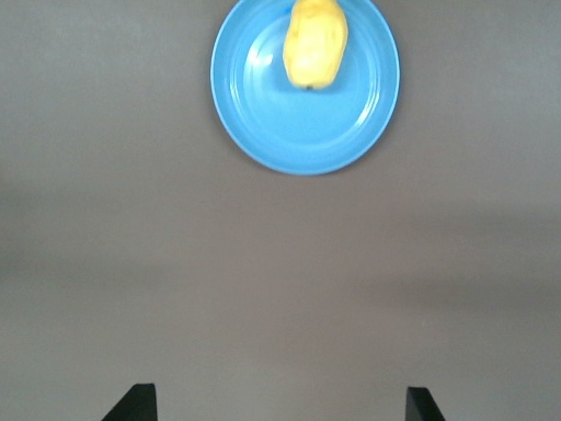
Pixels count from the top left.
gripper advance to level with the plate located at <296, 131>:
13 inches
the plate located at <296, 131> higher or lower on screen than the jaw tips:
higher
